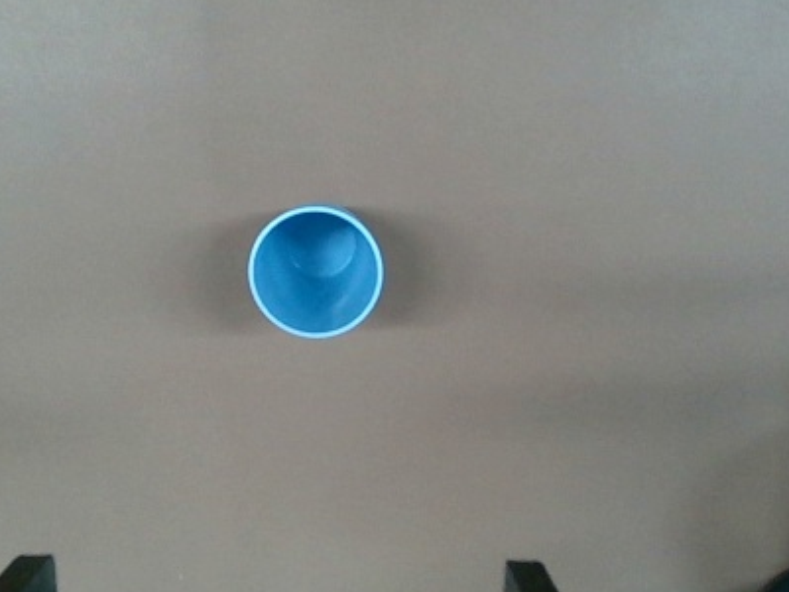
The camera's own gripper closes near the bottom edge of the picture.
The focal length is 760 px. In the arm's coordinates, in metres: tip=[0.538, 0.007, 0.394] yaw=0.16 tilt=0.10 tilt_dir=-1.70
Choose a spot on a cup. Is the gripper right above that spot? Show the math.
Cup: at (317, 264)
Where the gripper would land: (331, 271)
Error right in the picture ~ -0.010 m
Error up in the picture ~ 0.006 m
Picture right, in the arm's axes = (cos(yaw), sin(yaw)) = (cos(0.16), sin(0.16)) = (0.987, 0.159)
Picture up, in the arm's axes = (-sin(yaw), cos(yaw)) = (-0.159, 0.987)
Move = error right * picture right + error up * picture up = -0.010 * (0.987, 0.159) + 0.006 * (-0.159, 0.987) = (-0.011, 0.004) m
Target = tip + move = (0.538, 0.007) + (-0.011, 0.004) = (0.527, 0.011) m
Length of the move = sqrt((-0.011)**2 + 0.004**2) = 0.012 m
Lined up (within 0.02 m)? 0.012 < 0.02, so yes
